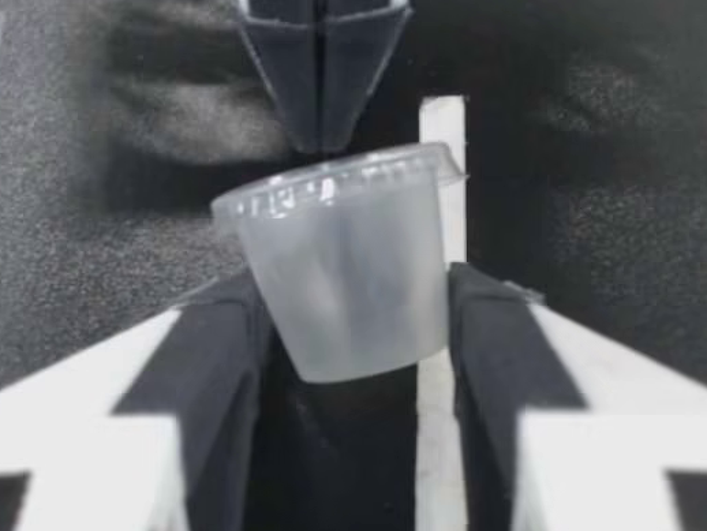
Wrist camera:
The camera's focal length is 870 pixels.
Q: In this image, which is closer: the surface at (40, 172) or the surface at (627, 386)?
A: surface at (627, 386)
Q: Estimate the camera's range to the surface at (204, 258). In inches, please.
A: 6.9
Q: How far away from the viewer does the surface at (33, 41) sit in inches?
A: 7.6
